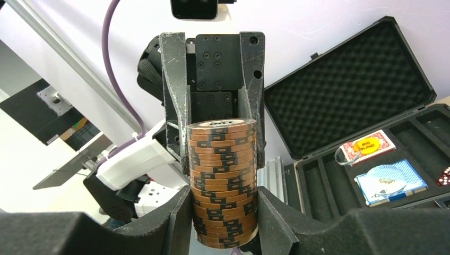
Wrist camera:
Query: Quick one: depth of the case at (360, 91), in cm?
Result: approximately 53.2 centimetres
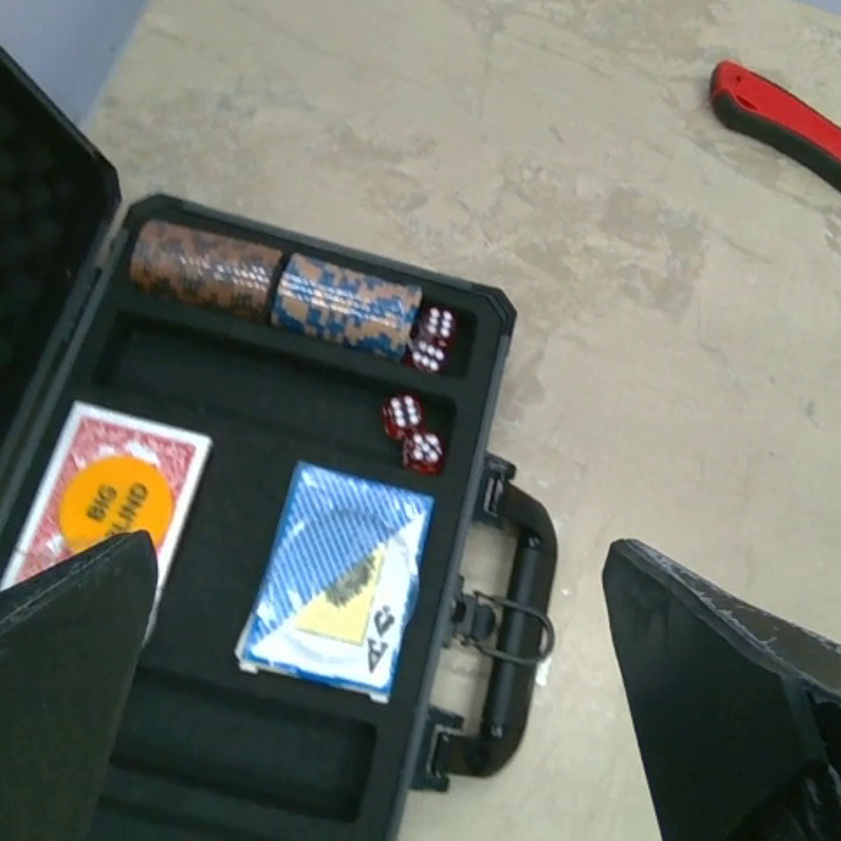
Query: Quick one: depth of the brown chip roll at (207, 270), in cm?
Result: approximately 36.7 centimetres
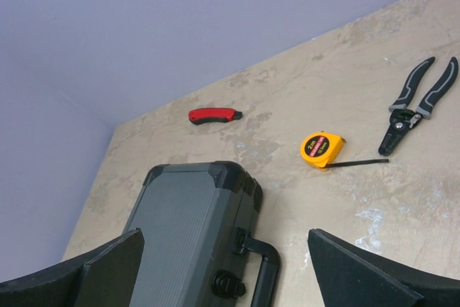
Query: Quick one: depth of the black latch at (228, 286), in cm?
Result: approximately 37.9 centimetres
